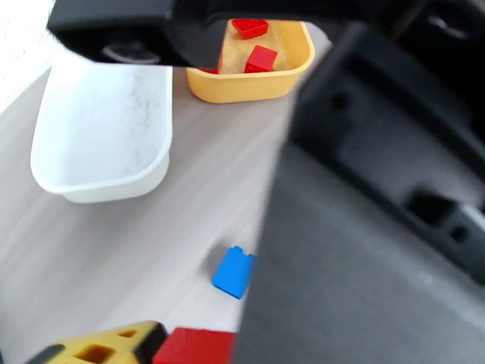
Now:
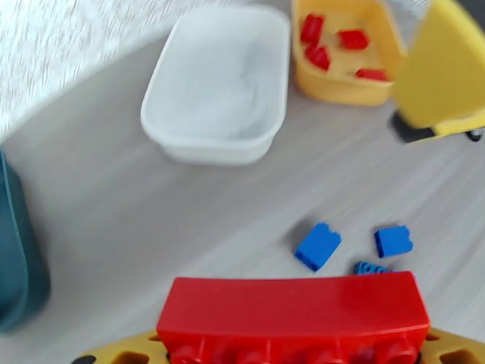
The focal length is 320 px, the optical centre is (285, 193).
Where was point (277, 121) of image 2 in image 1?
[164, 143]
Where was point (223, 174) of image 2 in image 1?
[126, 208]
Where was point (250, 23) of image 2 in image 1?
hidden
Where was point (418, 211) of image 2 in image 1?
hidden
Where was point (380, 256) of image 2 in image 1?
hidden
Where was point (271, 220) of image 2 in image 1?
[183, 250]
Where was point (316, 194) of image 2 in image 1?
[227, 211]
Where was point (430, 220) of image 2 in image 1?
hidden
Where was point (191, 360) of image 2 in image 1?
on the gripper
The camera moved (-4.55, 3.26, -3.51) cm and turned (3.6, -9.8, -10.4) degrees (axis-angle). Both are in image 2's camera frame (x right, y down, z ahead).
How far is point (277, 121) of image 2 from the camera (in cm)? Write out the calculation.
In image 1: (164, 143)
Lens distortion: too large to triangulate
Depth by eye ≈ 32.9 cm
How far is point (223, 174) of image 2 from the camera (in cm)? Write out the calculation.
In image 1: (126, 208)
Lens distortion: too large to triangulate
Depth by eye ≈ 37.1 cm
